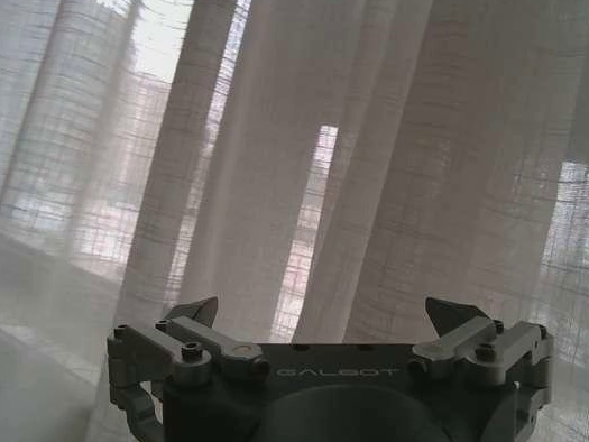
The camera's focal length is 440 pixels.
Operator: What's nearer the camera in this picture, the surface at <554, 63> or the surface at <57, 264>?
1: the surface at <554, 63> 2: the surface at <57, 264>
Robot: 1
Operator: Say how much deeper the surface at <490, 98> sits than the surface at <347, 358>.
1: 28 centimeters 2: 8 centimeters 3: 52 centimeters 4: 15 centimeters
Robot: 4
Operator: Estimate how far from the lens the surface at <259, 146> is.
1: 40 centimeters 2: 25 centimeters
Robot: 1
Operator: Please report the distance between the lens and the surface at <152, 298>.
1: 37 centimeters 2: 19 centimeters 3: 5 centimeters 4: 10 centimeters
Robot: 1
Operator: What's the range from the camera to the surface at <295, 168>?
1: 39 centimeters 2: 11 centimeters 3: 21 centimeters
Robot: 1
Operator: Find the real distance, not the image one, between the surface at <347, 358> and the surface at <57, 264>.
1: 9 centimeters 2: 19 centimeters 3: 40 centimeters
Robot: 3
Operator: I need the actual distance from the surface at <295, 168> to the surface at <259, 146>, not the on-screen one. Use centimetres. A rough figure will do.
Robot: 4 centimeters
